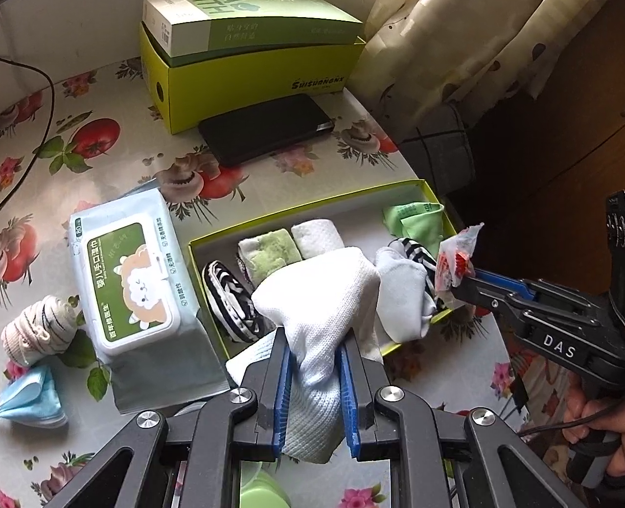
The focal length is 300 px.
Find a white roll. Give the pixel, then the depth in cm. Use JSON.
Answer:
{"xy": [318, 238], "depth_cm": 28.0}

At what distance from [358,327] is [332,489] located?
0.221 m

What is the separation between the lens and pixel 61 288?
21.3 cm

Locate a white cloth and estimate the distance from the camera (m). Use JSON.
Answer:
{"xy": [323, 304], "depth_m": 0.108}

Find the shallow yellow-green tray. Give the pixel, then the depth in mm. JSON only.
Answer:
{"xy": [313, 206], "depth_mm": 291}

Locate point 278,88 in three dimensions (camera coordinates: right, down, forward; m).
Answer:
(-0.044, -0.216, 0.349)

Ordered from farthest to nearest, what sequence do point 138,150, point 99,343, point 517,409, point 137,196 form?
point 517,409, point 138,150, point 137,196, point 99,343

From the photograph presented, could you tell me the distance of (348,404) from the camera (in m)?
0.080

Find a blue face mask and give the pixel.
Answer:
(30,397)

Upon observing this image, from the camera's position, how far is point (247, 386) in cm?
8.4

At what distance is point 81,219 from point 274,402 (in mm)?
223

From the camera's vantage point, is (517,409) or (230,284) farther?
(517,409)

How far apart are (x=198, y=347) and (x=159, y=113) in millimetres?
295

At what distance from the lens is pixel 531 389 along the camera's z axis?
27.12 inches

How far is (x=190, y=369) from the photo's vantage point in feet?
0.646

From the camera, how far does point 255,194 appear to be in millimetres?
313

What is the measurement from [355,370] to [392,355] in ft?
0.731

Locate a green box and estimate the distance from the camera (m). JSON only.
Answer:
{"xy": [255, 50], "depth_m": 0.266}

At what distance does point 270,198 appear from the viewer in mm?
316

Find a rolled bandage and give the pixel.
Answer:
[39, 329]

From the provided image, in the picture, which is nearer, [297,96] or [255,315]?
[255,315]

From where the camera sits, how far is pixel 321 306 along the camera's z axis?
0.354 ft

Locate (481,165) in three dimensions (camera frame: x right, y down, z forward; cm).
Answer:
(54.6, -28.8, 83.3)
